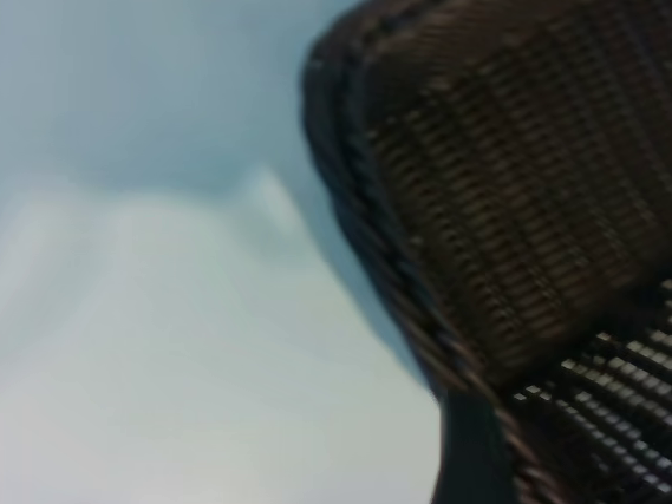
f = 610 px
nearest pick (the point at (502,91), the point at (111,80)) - The point at (111,80)
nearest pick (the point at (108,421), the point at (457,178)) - The point at (108,421)
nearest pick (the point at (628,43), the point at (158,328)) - The point at (158,328)
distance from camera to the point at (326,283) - 12 in
